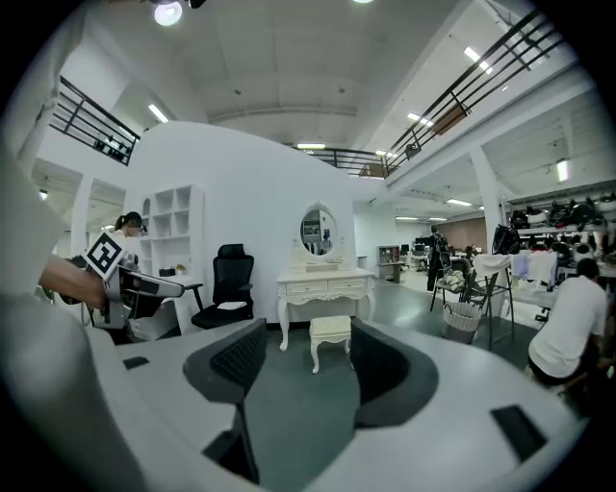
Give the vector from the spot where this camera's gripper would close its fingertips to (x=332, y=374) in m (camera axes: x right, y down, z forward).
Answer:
(0.212, 0.954, 0.854)

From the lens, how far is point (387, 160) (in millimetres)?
3443

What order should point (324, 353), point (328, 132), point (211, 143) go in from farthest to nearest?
1. point (328, 132)
2. point (211, 143)
3. point (324, 353)

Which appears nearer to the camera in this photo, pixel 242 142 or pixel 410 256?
pixel 242 142

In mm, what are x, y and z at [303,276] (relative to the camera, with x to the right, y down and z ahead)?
(-36, 261, 1442)

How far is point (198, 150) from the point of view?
60.94 inches

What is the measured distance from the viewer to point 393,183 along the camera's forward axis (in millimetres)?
3187

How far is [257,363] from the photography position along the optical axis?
0.08 m

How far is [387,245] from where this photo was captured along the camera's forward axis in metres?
4.63

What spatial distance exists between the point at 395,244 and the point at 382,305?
10.057 feet

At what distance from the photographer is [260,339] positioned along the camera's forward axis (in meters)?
0.08

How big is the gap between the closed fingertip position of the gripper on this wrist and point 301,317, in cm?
183.1

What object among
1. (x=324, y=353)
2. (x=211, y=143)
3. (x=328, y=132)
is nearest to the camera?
(x=324, y=353)

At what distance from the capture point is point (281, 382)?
88.9cm

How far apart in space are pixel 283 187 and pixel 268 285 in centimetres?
121.8

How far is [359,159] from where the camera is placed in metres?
3.50

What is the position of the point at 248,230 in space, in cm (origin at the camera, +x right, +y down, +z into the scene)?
(-70.7, -24.4, 168.1)

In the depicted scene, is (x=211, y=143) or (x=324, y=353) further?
(x=211, y=143)

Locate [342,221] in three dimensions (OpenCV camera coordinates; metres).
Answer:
(0.433, -0.358, 1.760)

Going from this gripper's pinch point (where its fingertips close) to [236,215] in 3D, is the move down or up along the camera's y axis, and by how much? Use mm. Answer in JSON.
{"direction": "up", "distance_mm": 481}

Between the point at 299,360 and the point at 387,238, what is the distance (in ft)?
15.43

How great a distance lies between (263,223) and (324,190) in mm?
863

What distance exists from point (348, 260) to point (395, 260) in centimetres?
371.3

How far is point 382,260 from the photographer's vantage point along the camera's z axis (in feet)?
14.79

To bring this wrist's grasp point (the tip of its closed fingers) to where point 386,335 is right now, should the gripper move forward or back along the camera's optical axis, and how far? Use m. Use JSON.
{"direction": "back", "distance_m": 0.044}

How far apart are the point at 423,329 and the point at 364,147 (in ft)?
18.81

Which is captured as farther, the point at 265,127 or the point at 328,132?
the point at 328,132
